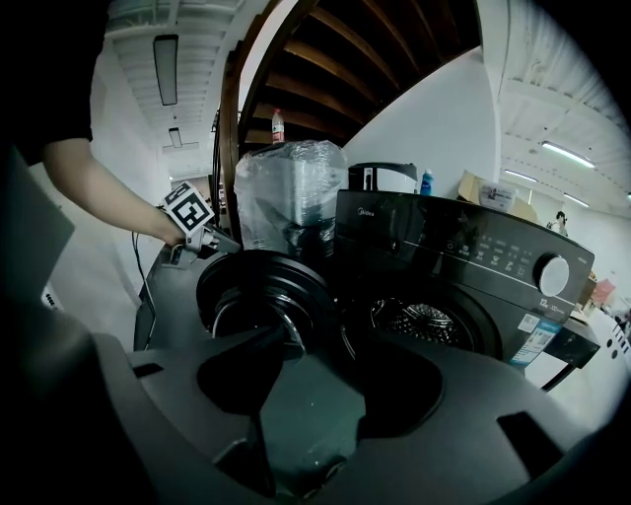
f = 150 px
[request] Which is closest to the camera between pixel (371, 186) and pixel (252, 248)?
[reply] Pixel (252, 248)
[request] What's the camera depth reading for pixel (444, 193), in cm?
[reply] 114.9 centimeters
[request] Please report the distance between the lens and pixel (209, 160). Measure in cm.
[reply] 364.7 centimeters
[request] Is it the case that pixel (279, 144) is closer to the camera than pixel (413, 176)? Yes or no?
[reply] Yes
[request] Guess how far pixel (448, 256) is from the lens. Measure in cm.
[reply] 21.4 centimeters
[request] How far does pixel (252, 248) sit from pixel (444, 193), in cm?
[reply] 176.4 centimeters
